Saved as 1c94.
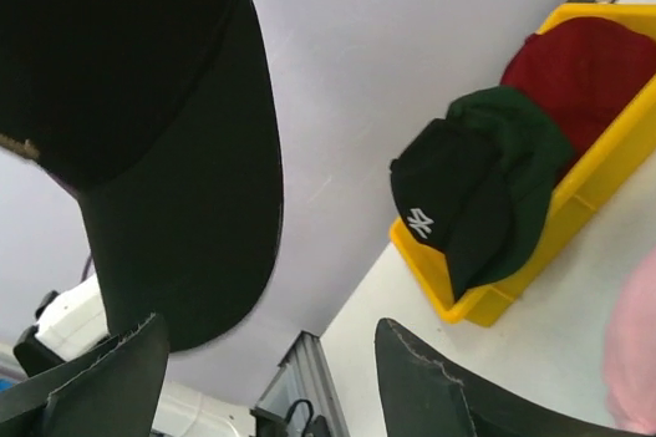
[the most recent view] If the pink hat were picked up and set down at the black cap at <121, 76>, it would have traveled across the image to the left.
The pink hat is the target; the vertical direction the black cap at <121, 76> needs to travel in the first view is down.
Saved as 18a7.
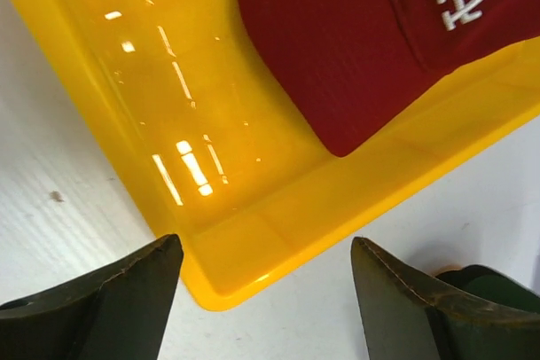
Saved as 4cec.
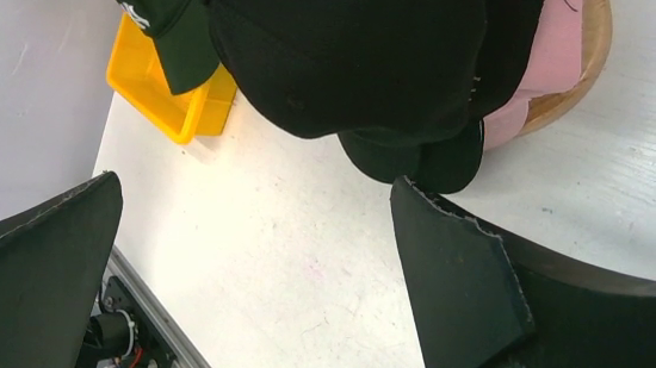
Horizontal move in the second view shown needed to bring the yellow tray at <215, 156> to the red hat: right.
